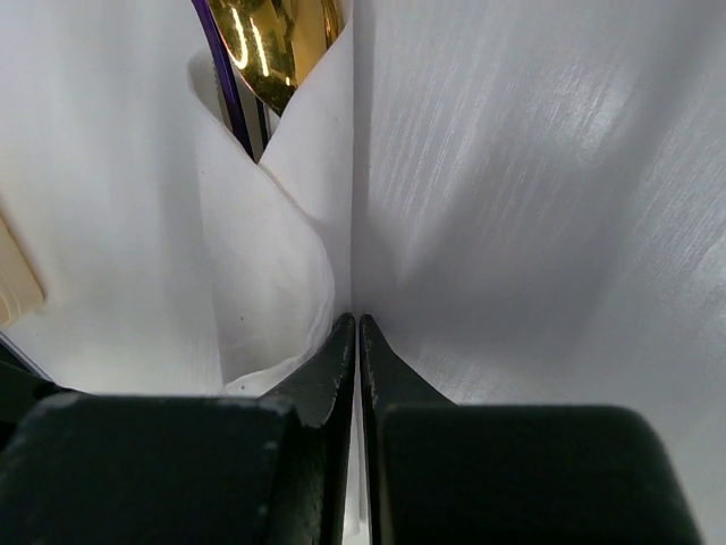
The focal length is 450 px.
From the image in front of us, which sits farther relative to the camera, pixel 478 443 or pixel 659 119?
pixel 659 119

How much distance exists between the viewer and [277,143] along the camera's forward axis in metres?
0.135

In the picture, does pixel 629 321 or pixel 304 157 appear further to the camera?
pixel 304 157

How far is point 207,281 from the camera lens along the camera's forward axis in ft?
0.625

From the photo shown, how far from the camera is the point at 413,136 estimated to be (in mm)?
119

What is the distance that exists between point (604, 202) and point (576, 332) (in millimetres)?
34

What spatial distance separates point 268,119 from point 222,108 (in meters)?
0.018

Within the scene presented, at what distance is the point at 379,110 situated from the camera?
0.396ft

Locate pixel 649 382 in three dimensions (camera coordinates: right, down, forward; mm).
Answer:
(70, 27, 109)

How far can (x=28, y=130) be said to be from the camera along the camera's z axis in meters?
0.228

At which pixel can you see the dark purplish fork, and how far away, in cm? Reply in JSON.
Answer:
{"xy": [233, 102], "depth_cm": 13.8}

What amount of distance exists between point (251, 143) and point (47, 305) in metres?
0.245

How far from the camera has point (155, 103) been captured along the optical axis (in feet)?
0.553

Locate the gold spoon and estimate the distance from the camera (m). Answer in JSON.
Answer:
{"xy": [272, 45], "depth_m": 0.114}

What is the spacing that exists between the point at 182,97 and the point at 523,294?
0.443 ft

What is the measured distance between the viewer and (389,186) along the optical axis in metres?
0.128

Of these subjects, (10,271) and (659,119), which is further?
(10,271)

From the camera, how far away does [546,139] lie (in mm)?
102

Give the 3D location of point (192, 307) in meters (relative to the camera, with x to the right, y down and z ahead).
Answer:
(-0.079, 0.016, 0.204)
